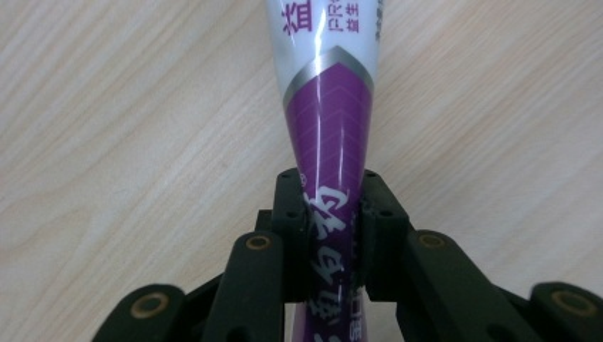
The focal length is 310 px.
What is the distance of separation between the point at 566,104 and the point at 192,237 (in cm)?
16.9

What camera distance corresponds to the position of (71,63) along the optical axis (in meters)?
0.137

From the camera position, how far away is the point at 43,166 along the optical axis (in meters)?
0.141

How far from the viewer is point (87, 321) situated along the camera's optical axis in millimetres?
145

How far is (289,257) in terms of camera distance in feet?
0.249

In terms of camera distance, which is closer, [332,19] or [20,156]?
[332,19]

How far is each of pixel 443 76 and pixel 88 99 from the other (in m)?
0.156

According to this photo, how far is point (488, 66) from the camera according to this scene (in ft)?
0.418

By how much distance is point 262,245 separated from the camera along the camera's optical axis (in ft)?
0.227

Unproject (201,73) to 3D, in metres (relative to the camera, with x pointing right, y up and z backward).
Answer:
(-0.043, 0.042, -0.134)

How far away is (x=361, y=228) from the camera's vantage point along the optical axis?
82 millimetres

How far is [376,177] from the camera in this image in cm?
9.4

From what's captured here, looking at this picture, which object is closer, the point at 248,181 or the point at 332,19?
the point at 332,19

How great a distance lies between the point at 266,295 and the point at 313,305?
0.109ft

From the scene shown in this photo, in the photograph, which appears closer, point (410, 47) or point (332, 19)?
point (332, 19)

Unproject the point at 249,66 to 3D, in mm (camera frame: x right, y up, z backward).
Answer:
(-22, 45, -134)

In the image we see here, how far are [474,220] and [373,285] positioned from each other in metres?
0.079

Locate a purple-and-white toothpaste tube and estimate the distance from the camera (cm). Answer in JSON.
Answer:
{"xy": [327, 143], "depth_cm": 7.9}
